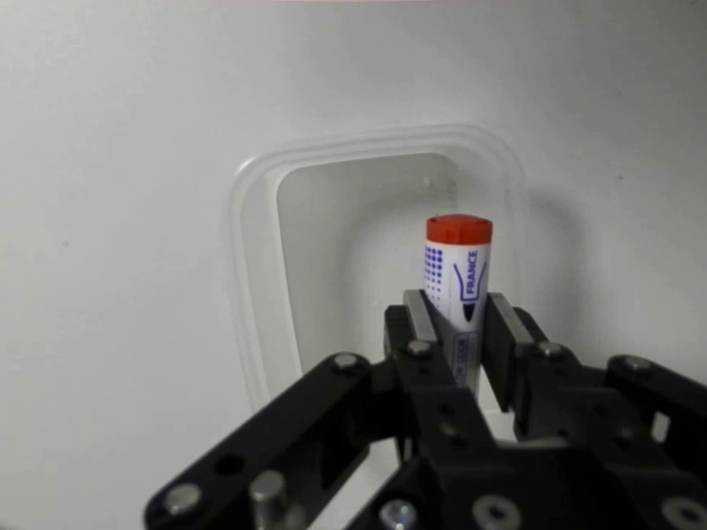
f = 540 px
I'm trying to tell which is farther from the camera, the white marker located at (457,273) or the point at (621,76).
The point at (621,76).

For the point at (601,465) and the bowl located at (250,295), whose distance to the camera is larger?
The bowl located at (250,295).

Can you tell if the point at (259,369) is more than 20 cm away from the camera?
Yes.

Depth estimate for the point at (697,67), please. In centimeters, please.
Approx. 23.0 cm.

how far apart the white marker located at (457,273) and the bowl located at (250,295)
In centimeters, please.
Approx. 12.6 cm.

Not the pixel distance, the real one: how far is the point at (395,136) from the point at (697,67)? In centimeters, please.
Approx. 13.3 cm.

Which has the lower depth value, the point at (79,442) or the point at (395,136)?
The point at (395,136).

How far away does the point at (260,291) sit from the point where this was shot? In centimeters, please.
Approx. 25.6 cm.

